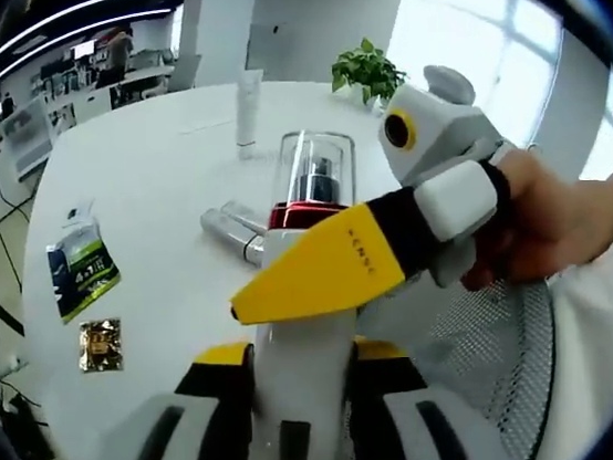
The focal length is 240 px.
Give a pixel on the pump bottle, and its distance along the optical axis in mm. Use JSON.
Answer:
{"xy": [305, 364], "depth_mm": 75}

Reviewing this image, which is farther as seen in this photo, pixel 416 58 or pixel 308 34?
pixel 308 34

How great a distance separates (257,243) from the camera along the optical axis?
27.7 cm

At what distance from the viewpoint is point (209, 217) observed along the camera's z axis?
29.1cm

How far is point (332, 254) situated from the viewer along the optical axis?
6.2 centimetres

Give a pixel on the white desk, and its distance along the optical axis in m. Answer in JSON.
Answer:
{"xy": [164, 156], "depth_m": 0.429}

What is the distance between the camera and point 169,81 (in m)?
1.621

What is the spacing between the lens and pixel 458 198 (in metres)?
0.064

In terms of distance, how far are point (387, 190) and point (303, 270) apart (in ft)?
1.525

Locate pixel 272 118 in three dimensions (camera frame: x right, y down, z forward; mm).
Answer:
(-105, -352, 674)

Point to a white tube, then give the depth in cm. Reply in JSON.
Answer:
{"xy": [248, 106], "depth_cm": 38.4}

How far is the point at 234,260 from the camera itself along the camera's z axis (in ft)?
0.935

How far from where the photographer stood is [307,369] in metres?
0.074

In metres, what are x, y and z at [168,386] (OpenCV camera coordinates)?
(-0.134, 0.153, 0.160)

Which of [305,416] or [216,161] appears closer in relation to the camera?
[305,416]

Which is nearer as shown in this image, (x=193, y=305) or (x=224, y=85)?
(x=193, y=305)

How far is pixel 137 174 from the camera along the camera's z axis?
372 millimetres

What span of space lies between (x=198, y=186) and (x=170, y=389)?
1.060 ft

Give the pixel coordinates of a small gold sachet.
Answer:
(100, 344)

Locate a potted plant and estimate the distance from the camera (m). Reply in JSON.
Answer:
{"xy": [367, 71], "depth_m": 0.880}

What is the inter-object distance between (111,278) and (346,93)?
4.656ft

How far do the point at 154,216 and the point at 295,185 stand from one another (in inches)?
12.05

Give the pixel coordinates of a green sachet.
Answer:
(82, 264)
